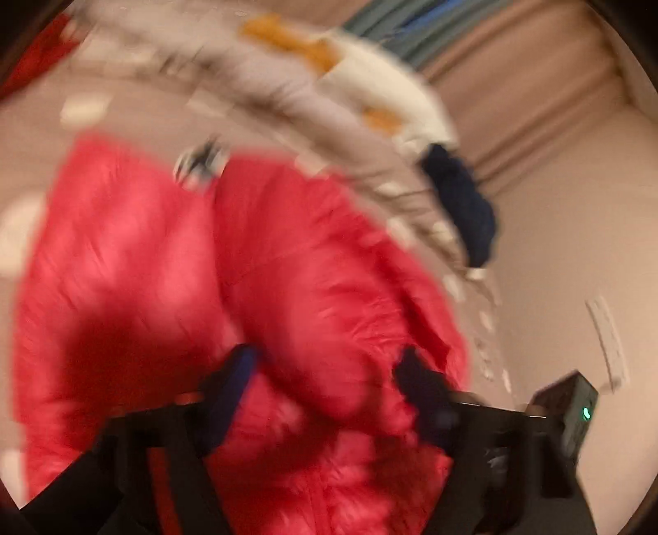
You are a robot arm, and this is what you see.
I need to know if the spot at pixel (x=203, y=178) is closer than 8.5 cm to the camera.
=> No.
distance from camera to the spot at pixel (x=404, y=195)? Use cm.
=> ~40.9 cm.
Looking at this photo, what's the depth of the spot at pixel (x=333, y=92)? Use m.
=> ~0.422 m.
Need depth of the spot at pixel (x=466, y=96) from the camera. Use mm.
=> ~791 mm.
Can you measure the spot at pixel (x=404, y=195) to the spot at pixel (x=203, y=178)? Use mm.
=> ~327 mm.
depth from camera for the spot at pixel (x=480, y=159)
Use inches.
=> ~40.8 in.
